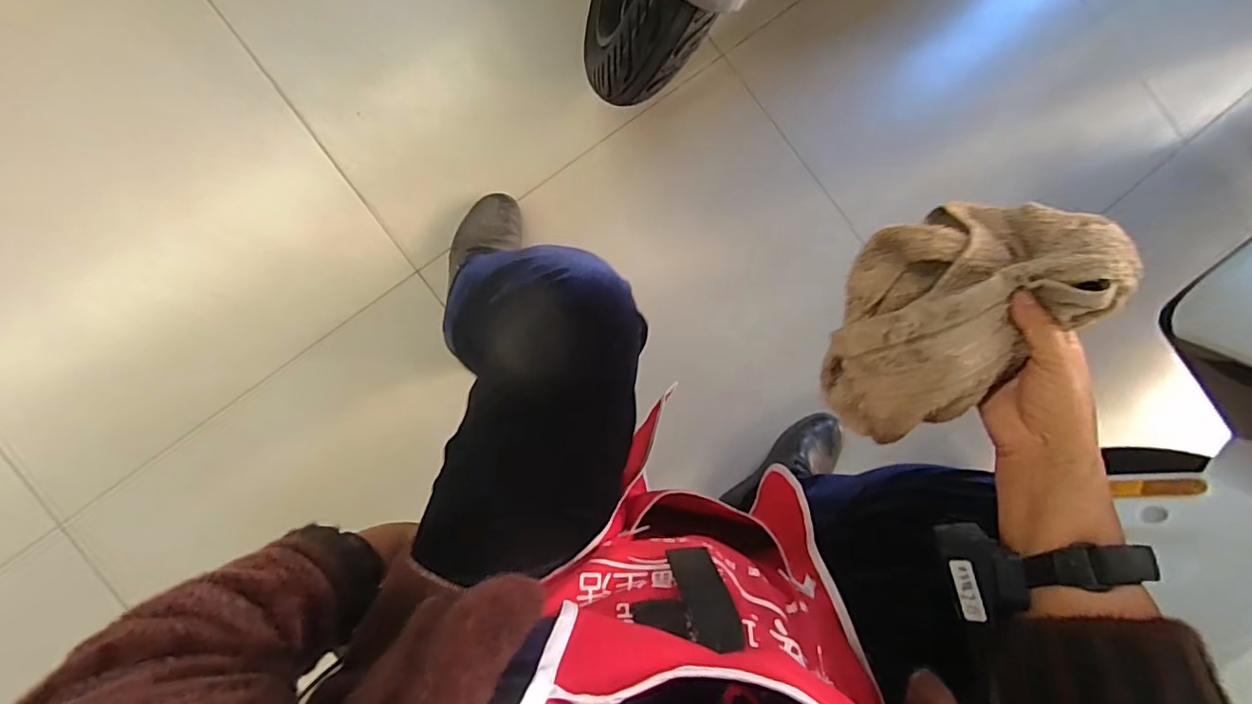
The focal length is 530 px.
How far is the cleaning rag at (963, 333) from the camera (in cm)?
40.5
